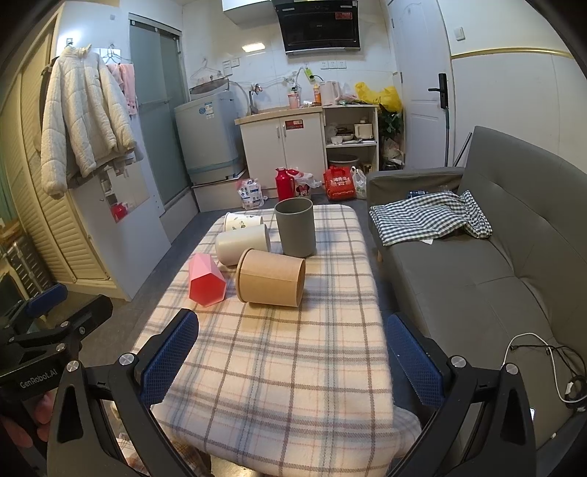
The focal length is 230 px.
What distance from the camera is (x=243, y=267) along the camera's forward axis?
319mm

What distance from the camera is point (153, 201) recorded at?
4.696 ft

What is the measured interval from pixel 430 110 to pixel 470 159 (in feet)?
2.393

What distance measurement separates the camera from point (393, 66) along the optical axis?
1566 mm

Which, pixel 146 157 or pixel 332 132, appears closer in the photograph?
pixel 146 157

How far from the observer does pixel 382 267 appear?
1.101 meters

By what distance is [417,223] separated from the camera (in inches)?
32.36

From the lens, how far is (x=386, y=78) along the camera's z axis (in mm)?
1664

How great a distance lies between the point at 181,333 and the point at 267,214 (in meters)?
0.569

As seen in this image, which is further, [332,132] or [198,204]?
[198,204]

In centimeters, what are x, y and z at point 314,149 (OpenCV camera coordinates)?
(17.7, -82.9, 182.6)

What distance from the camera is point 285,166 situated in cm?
192.8

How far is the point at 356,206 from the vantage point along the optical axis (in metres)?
1.774

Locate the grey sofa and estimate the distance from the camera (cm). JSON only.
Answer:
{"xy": [477, 286], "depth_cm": 52.7}

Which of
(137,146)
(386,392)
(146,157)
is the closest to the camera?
(386,392)

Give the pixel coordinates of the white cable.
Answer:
(554, 367)

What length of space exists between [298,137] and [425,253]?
4.927 feet

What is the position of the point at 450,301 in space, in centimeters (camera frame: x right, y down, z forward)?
(44.7, 15.8, 51.9)

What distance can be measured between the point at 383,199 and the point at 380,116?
3.873ft
